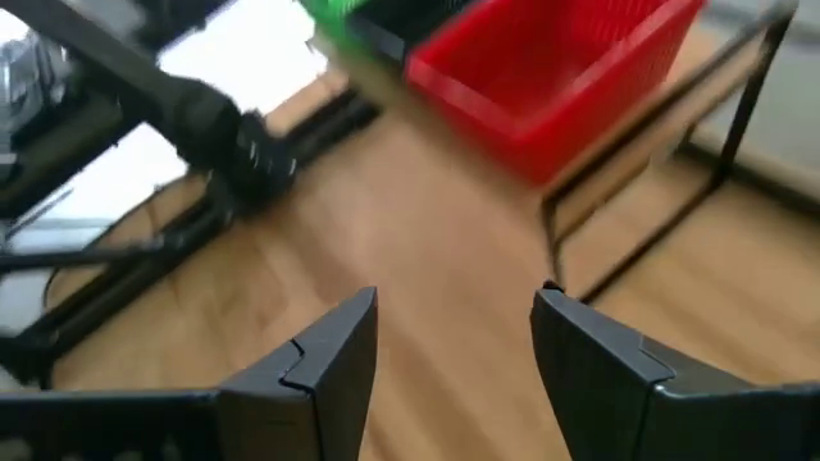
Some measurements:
(1) how much do i slide the jaws over and up or down so they're lined up on the red basket seen at (533, 69)
Reply in plain English.
Solution: Go 0.080 m right and 0.060 m up.
(2) Distance between end-effector fingertips and the green basket seen at (326, 18)? Reply in plain English.
Solution: Approximately 0.383 m.
(3) Along the tool's pointing axis, how far past the tip is the red basket seen at (533, 69)? Reply in plain English.
Solution: Roughly 0.255 m ahead of the tips.
